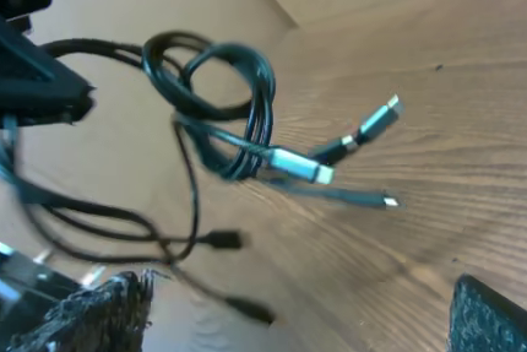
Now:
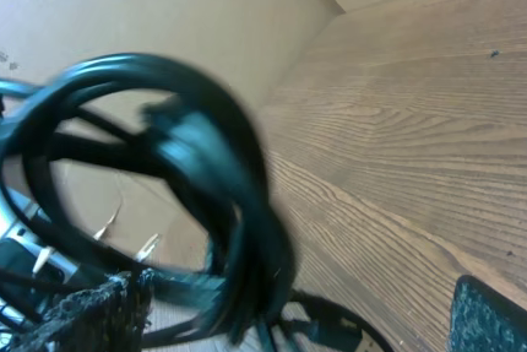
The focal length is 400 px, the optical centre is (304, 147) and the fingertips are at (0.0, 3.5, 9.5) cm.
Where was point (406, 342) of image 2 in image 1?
out of view
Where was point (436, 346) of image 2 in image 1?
out of view
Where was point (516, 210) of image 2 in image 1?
[460, 217]
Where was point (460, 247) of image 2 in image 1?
[408, 255]
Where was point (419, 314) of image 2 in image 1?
[371, 324]
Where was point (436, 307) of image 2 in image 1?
[387, 316]
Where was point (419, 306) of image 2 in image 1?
[371, 316]
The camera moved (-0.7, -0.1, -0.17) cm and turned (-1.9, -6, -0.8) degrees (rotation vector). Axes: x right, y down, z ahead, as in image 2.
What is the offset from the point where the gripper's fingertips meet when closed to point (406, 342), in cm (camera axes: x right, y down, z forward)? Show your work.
Match in image 1: out of view, so can't triangulate
Estimated depth ≈ 29.6 cm
Right of the camera = (x - centre x) · depth / focal length = (406 - 304) · 29.6 / 400 = 7.5 cm
Down from the camera = (y - centre y) · depth / focal length = (342 - 147) · 29.6 / 400 = 14.4 cm
From the fingertips = (right, down, depth) - fingertips = (7.5, 14.4, 29.6) - (0.0, 3.5, 9.5) = (7.5, 10.9, 20.1) cm
Between the fingers? no
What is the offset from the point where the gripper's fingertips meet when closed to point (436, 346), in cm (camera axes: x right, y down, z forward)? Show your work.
Match in image 1: out of view, so can't triangulate
Estimated depth ≈ 27.7 cm
Right of the camera ≈ 9.3 cm
Down from the camera ≈ 13.9 cm
From the fingertips = (right, down, depth) - fingertips = (9.3, 13.9, 27.7) - (0.0, 3.5, 9.5) = (9.3, 10.4, 18.2) cm
Between the fingers? no
